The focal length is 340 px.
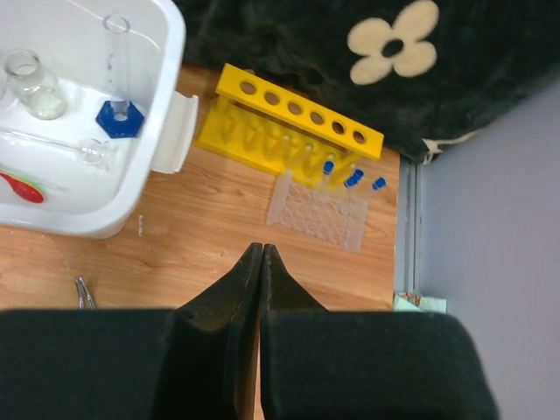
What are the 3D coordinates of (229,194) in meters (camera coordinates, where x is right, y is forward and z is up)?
(-0.066, 0.470, 0.018)

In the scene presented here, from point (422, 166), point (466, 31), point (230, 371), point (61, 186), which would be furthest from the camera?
point (422, 166)

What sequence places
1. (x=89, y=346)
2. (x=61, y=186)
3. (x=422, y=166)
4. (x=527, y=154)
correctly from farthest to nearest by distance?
(x=422, y=166) > (x=527, y=154) > (x=61, y=186) > (x=89, y=346)

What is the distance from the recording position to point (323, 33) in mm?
373

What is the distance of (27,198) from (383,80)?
1.452 ft

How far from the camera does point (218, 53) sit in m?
0.437

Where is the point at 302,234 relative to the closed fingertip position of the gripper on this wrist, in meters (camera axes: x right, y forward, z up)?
(0.042, 0.343, -0.018)

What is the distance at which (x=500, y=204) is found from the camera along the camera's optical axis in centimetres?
47.9

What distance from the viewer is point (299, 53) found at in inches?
15.71

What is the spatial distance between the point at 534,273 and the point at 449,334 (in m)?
0.494

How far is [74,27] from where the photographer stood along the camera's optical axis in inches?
13.48

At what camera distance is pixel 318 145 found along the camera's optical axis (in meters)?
0.473

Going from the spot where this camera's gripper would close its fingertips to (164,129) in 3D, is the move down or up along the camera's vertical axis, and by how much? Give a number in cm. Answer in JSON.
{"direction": "up", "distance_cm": 9.0}

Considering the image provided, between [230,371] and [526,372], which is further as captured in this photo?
[526,372]

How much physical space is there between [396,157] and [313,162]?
0.653 feet

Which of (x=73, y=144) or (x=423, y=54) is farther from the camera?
(x=73, y=144)

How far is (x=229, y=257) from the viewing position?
1.470ft

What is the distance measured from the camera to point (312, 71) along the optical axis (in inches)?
17.36

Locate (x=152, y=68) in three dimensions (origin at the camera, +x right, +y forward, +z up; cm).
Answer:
(-12.9, 35.0, 14.4)

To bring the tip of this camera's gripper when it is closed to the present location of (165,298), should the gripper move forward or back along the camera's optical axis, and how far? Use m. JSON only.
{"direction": "forward", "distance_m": 0.261}

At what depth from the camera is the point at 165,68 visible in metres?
0.289

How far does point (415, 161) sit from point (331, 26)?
303 millimetres

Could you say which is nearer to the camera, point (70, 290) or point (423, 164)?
point (70, 290)

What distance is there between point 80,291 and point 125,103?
0.736ft

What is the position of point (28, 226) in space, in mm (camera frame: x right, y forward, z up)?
(-169, 228, -13)

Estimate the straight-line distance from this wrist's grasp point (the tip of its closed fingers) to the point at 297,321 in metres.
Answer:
0.117

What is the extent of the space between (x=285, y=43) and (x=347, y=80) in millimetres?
93
